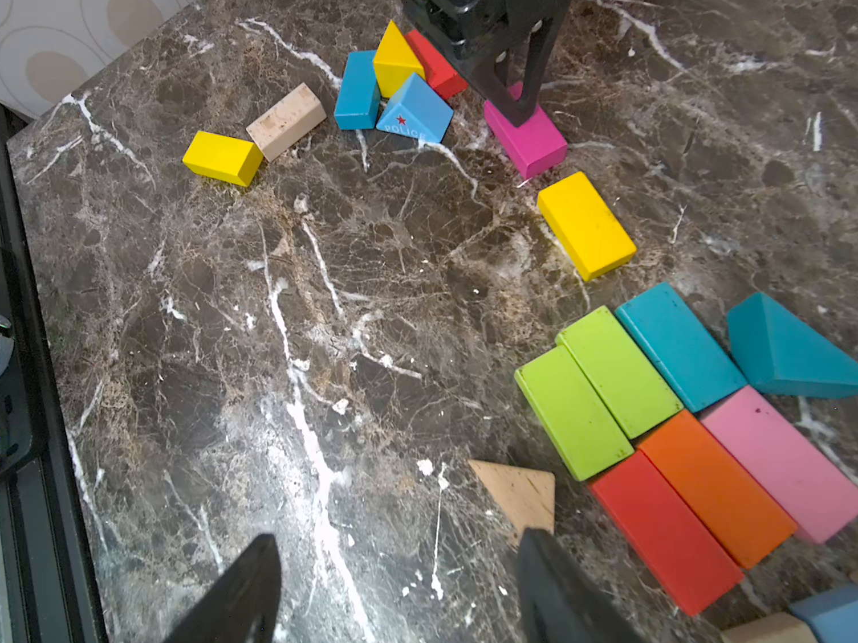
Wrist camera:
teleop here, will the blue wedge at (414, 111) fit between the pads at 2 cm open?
no
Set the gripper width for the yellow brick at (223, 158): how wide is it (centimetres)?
~3.4 cm
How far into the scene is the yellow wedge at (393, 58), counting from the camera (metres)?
~0.277 m
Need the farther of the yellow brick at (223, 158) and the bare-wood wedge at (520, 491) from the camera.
the yellow brick
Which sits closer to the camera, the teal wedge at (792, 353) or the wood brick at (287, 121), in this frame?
the teal wedge
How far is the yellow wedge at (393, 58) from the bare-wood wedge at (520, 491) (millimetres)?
~279 mm
